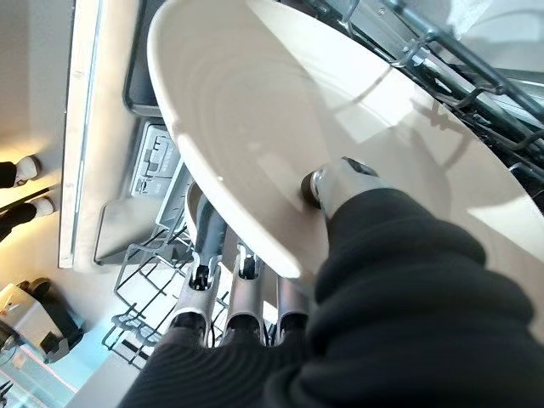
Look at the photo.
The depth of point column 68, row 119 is 283 mm.
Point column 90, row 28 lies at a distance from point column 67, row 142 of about 138 mm.
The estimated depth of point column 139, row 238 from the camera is 475 mm.
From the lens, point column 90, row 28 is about 221 mm away.
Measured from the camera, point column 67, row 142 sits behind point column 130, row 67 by 50 mm.
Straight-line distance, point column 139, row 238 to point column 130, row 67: 310 mm.
